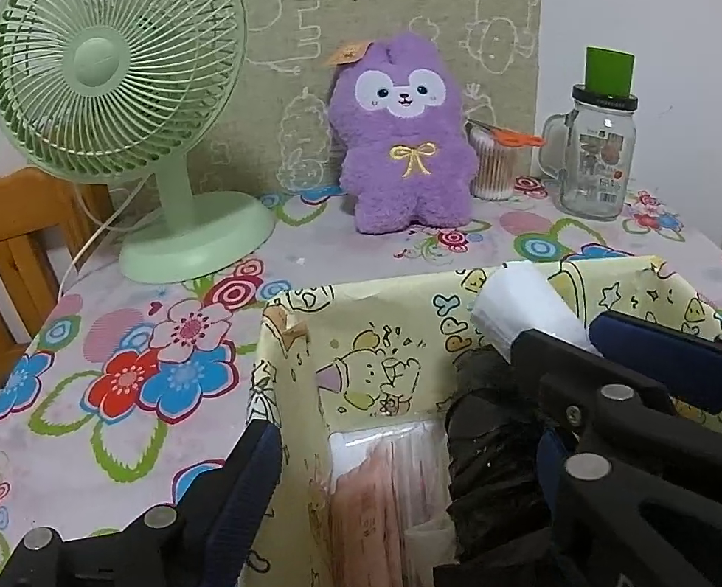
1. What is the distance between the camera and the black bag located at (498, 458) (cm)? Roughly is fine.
around 13 cm
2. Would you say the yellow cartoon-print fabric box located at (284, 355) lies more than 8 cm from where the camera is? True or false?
true
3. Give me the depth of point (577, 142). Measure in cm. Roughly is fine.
around 42 cm
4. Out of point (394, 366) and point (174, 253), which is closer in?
point (394, 366)
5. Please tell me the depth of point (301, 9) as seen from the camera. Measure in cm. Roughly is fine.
around 43 cm
